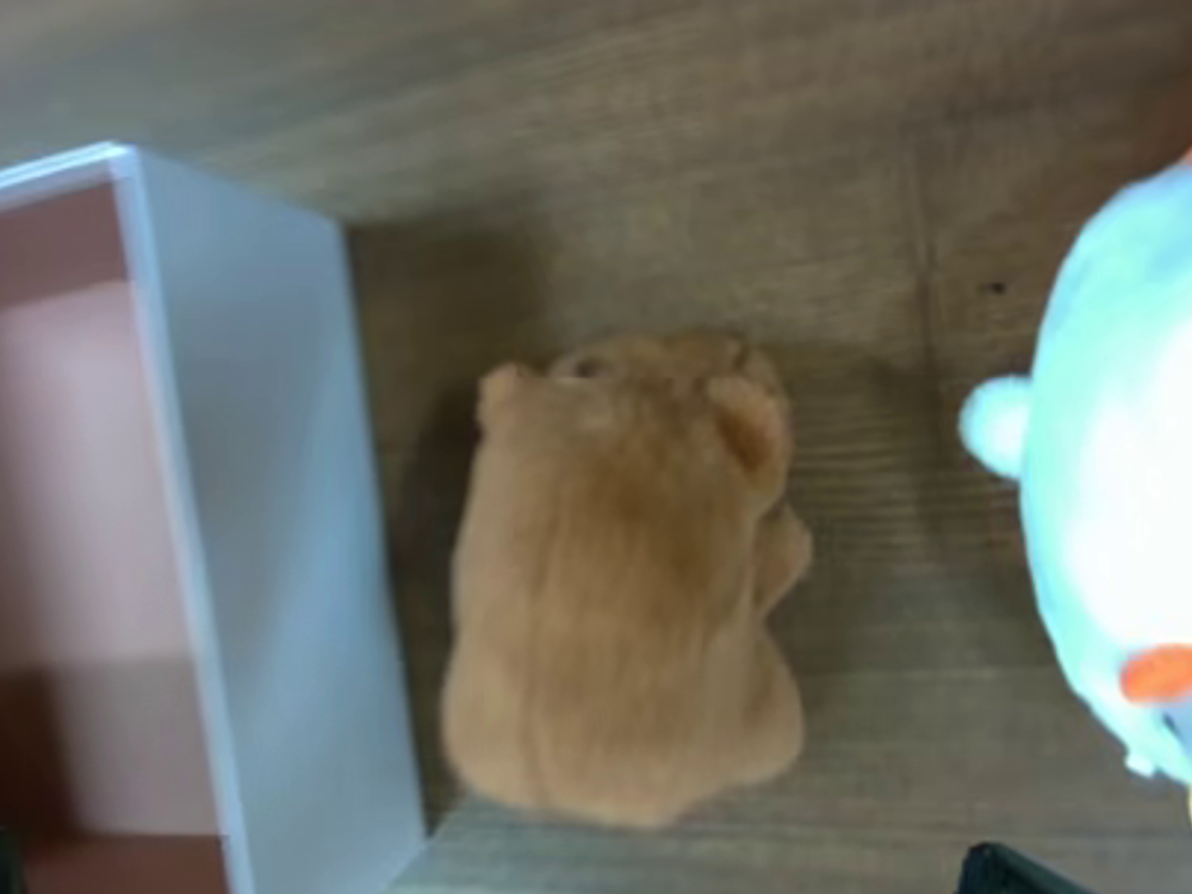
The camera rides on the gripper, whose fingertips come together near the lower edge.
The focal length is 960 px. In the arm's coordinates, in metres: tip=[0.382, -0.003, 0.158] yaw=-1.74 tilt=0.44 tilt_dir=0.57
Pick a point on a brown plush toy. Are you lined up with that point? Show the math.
Brown plush toy: pixel (621, 703)
Spot straight below the gripper: (657, 656)
Offset right in the image ≈ -0.007 m
Offset up in the image ≈ -0.010 m
Image right, in the arm's axes = (cos(yaw), sin(yaw)) = (cos(-1.74), sin(-1.74)) = (-0.168, -0.986)
Image up, in the arm's axes = (-sin(yaw), cos(yaw)) = (0.986, -0.168)
Move = offset right × image right + offset up × image up = -0.007 × (-0.168, -0.986) + (-0.010) × (0.986, -0.168) = (-0.009, 0.009) m
New position = tip + move = (0.382, -0.003) + (-0.009, 0.009) = (0.373, 0.006) m
Length of the move = √((-0.009)² + 0.009²) = 0.013 m
Lined up (within 0.02 m)? 0.013 < 0.02, so yes
